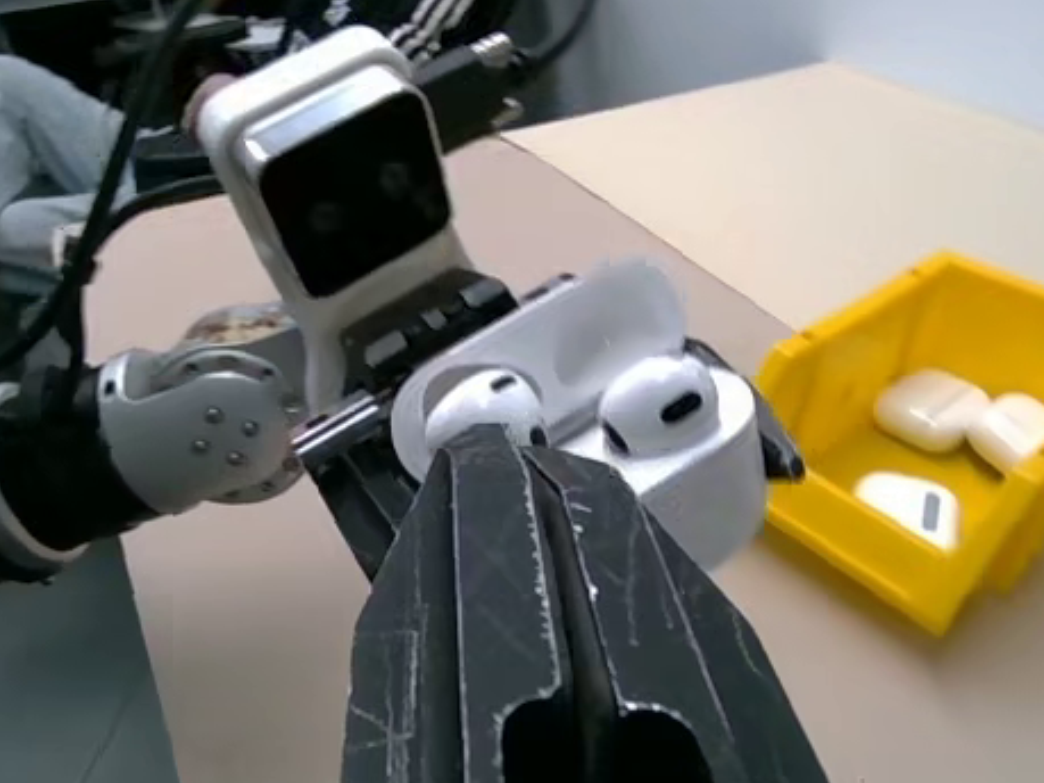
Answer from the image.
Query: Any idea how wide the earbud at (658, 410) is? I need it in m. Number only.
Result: 0.018
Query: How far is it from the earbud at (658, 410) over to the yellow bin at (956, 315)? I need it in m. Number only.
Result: 0.363
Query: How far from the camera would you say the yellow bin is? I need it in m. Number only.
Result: 0.427
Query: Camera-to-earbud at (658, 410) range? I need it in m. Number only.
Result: 0.135
